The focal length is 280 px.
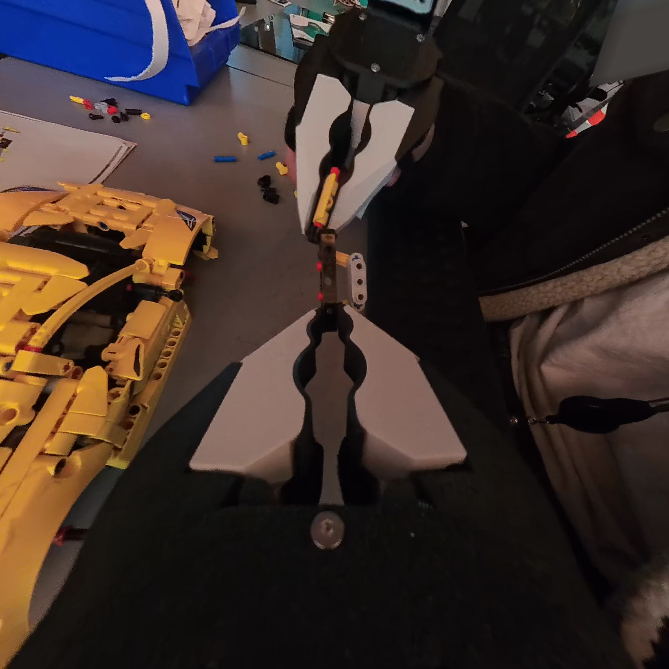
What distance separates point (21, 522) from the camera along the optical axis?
100mm

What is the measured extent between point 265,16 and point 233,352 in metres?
0.858

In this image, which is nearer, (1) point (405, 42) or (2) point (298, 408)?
(2) point (298, 408)

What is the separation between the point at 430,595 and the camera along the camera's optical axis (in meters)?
0.042

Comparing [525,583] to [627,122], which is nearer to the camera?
[525,583]

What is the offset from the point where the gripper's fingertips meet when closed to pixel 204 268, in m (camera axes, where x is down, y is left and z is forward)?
(-0.040, 0.108, 0.081)

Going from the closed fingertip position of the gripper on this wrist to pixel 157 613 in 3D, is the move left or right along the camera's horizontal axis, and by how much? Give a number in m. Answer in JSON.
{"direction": "left", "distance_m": 0.026}

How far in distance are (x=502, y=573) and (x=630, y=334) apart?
24.0 centimetres

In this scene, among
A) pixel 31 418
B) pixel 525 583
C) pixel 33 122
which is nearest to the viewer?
pixel 525 583

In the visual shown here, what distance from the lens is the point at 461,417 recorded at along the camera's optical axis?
0.248 feet

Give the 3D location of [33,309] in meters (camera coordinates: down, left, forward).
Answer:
(-0.011, 0.128, 0.120)

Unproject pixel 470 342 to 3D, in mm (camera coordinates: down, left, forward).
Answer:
(6, -106, 219)

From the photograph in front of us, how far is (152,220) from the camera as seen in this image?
19.5cm

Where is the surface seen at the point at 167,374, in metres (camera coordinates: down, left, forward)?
(0.026, 0.108, 0.181)

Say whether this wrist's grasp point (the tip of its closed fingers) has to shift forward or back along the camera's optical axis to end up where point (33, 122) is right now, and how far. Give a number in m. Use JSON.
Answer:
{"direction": "forward", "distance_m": 0.129}

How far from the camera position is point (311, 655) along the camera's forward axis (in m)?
0.037

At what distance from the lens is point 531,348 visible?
27.9 centimetres

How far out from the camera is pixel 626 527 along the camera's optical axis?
0.625 ft

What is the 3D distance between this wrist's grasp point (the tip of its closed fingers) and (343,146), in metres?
0.124

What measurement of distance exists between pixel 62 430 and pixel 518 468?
16.3 centimetres

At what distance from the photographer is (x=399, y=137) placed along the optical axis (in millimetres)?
170

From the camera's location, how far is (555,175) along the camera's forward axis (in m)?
0.251

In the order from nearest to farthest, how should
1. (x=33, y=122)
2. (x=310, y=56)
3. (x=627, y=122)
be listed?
1. (x=310, y=56)
2. (x=627, y=122)
3. (x=33, y=122)

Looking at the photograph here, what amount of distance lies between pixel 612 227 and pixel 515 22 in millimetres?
1037

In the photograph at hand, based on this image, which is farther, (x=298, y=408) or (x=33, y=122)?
(x=33, y=122)

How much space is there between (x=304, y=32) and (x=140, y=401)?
851 millimetres

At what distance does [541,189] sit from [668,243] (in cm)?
11.0
